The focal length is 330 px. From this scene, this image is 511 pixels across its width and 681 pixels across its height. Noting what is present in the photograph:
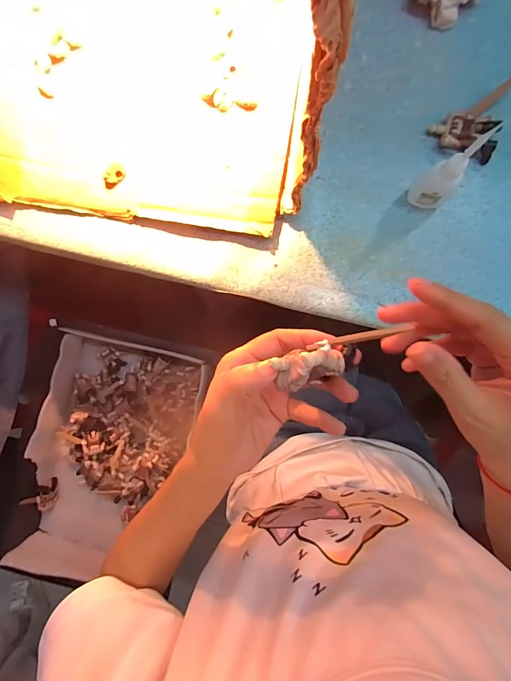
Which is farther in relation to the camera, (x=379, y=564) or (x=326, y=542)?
(x=326, y=542)

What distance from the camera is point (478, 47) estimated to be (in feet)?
1.034

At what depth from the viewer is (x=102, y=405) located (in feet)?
2.041

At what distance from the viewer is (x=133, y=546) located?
285mm

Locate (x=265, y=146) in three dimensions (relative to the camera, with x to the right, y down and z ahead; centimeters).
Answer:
(0.9, -18.4, 31.6)

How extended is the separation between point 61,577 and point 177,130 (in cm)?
70.0

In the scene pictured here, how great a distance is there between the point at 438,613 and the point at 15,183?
49.2cm

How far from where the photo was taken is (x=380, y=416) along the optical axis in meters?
0.510

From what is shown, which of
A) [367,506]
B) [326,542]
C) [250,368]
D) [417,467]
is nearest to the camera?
[250,368]

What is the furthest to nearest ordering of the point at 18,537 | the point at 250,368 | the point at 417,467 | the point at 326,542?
the point at 18,537
the point at 417,467
the point at 326,542
the point at 250,368

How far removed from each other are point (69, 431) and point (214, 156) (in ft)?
1.772

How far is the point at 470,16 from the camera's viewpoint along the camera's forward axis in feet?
1.030

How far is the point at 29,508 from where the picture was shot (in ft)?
2.069

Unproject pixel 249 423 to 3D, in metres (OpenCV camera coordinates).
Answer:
(-0.004, 0.060, 0.241)

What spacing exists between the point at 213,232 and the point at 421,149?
8.49 inches

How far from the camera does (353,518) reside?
0.957 ft

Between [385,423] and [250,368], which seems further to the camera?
[385,423]

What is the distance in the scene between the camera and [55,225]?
34.5 cm

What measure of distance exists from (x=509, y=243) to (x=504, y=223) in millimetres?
20

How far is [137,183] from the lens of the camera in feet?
1.076

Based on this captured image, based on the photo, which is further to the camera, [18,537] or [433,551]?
[18,537]

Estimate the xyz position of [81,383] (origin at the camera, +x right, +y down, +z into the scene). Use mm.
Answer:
(-331, 82, 633)

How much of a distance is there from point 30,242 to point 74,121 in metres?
0.128
